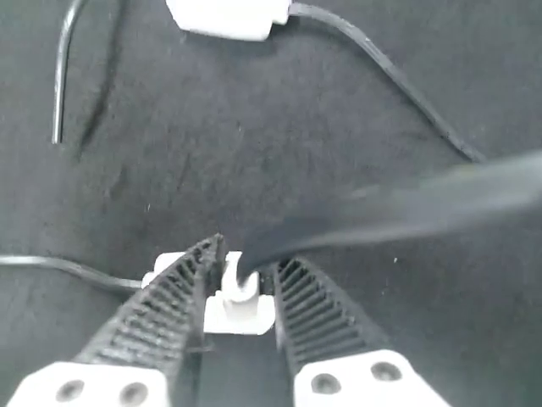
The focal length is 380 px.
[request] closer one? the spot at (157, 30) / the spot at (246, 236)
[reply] The spot at (246, 236)
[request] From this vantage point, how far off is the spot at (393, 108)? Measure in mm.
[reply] 171 mm
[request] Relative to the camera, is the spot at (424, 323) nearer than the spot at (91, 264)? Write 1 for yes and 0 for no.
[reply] 1
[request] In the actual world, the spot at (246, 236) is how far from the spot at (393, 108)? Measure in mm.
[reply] 87 mm
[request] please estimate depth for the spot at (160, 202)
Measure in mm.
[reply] 179 mm
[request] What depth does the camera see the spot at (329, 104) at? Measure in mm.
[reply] 176 mm
